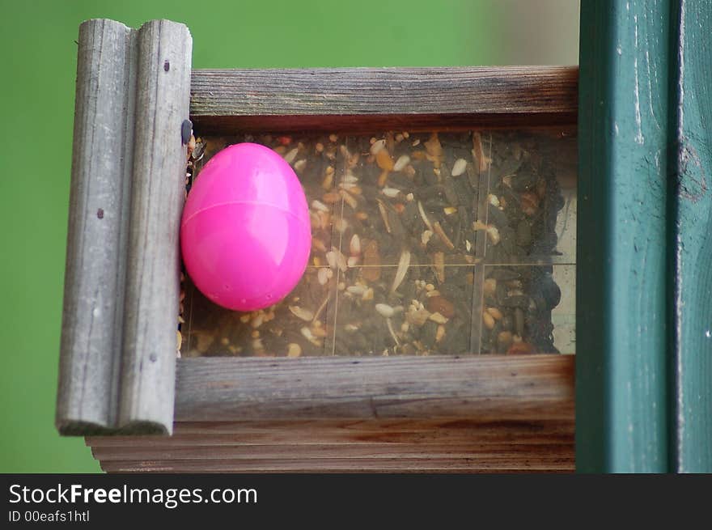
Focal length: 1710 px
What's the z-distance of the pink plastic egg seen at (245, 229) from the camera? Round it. Approx. 59 cm.
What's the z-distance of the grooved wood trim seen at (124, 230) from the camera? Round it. Approx. 61 cm.
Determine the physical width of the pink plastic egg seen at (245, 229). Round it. Approx. 5 cm.
